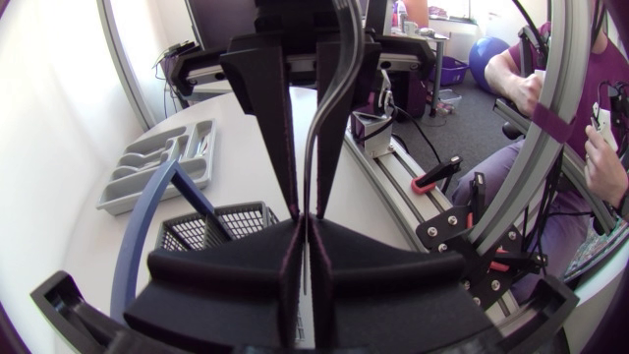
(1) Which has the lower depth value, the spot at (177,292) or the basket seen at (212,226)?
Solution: The spot at (177,292) is the nearer one.
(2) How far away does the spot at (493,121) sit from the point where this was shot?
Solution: Maybe 159.1 cm.
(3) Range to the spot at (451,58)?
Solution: Maybe 233.5 cm.
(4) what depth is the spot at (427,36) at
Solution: Roughly 133.7 cm.
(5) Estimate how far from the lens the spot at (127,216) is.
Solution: Looks like 41.6 cm.
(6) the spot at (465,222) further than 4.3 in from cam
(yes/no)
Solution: yes
